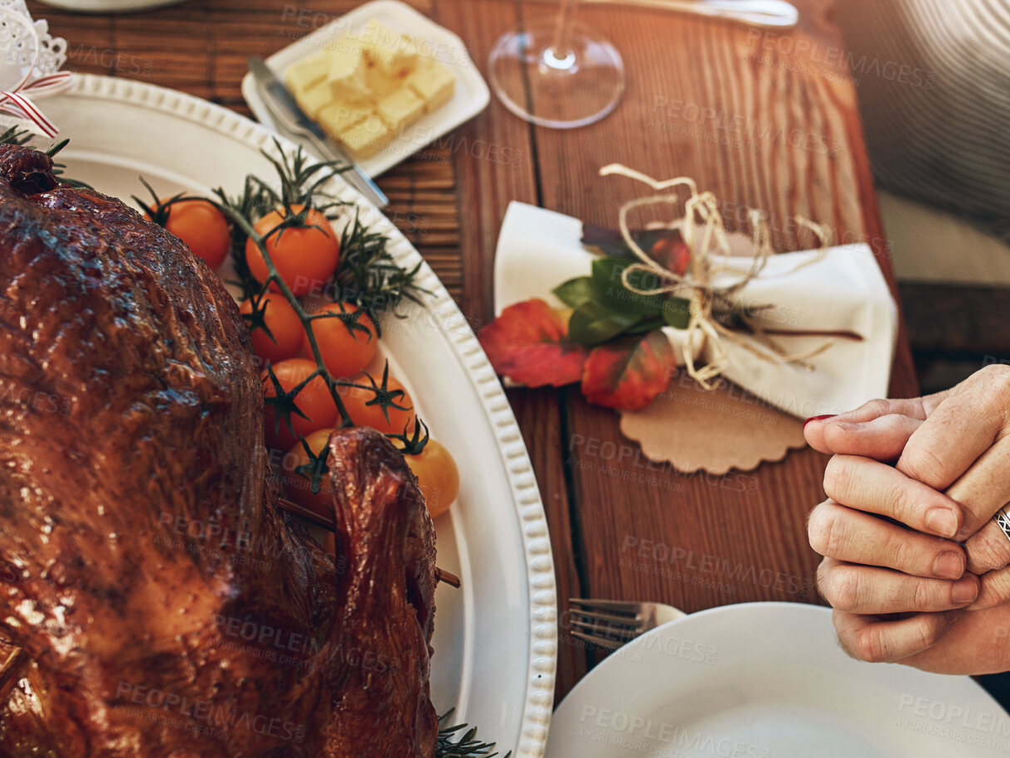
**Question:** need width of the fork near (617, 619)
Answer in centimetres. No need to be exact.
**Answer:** Just about 2 centimetres.

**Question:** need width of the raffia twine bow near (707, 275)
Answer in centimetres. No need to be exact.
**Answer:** Just about 10 centimetres.

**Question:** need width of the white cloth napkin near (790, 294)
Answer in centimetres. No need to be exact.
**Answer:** Just about 7 centimetres.

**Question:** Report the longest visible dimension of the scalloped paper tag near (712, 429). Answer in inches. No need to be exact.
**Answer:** I'd say 4 inches.

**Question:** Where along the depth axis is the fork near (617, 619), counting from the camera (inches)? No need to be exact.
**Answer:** Close to 21 inches.

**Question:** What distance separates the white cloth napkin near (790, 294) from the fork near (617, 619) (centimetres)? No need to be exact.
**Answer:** It comes to 19 centimetres.

